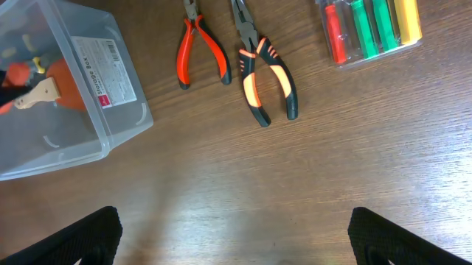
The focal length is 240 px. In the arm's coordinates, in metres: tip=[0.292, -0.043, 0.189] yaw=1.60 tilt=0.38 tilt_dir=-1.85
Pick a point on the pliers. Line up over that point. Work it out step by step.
Pliers: at (195, 19)
Where the gripper would land: (295, 114)
Offset right in the picture ≈ -0.119 m
Offset up in the picture ≈ 0.100 m
Picture right, in the arm's axes = (cos(yaw), sin(yaw)) = (cos(1.60), sin(1.60)) = (-0.029, 1.000)
Picture up, in the arm's axes = (-sin(yaw), cos(yaw)) = (-1.000, -0.029)
Move = offset right × picture right + offset up × picture up = -0.119 × (-0.029, 1.000) + 0.100 × (-1.000, -0.029) = (-0.097, -0.122) m
Goal = tip + move = (0.292, -0.043) + (-0.097, -0.122) = (0.195, -0.165) m
Length of the move = √((-0.097)² + (-0.122)²) = 0.156 m
Lined up before the move (within 0.02 m)? 0.156 ≥ 0.02, so no
